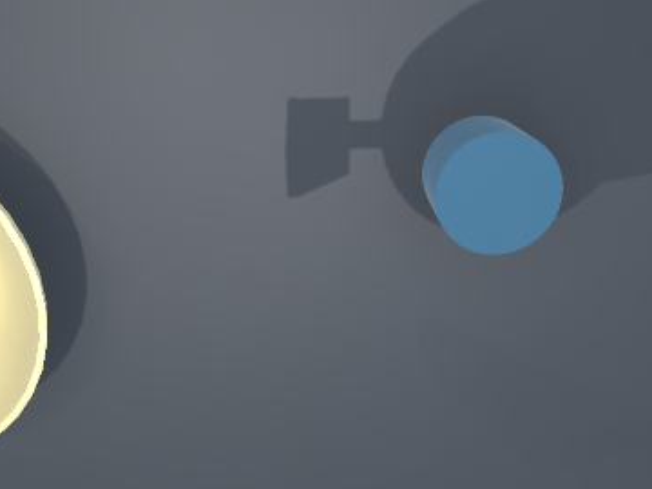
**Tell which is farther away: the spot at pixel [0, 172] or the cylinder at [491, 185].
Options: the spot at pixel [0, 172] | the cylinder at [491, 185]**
the spot at pixel [0, 172]

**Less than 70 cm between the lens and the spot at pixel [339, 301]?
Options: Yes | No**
Yes

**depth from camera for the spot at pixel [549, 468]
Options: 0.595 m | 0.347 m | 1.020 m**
0.347 m

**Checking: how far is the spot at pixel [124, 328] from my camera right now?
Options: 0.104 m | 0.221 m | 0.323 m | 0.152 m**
0.323 m

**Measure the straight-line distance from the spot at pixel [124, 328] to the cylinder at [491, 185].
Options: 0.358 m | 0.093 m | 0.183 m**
0.183 m

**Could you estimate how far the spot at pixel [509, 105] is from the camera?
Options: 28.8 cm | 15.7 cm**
28.8 cm

